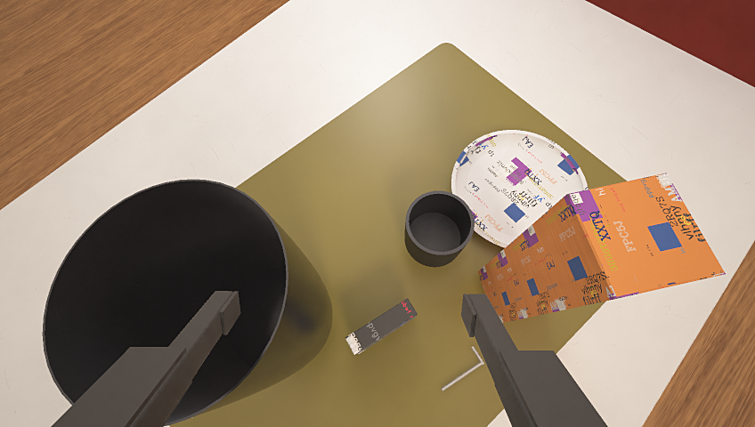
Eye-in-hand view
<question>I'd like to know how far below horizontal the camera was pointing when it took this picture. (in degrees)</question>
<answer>69°.</answer>
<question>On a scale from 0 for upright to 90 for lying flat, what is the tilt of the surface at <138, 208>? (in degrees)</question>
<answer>0°.</answer>
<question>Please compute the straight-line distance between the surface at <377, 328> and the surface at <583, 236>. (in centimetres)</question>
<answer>18 cm.</answer>
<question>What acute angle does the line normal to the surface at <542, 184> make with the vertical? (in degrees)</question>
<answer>0°.</answer>
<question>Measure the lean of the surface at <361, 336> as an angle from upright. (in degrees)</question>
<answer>90°.</answer>
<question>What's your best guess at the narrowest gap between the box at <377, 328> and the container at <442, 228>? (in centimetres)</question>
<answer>4 cm.</answer>
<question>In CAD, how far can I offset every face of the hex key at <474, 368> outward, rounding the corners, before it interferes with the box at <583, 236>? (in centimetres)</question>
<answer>3 cm.</answer>
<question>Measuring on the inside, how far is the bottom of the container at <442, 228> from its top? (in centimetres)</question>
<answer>5 cm.</answer>
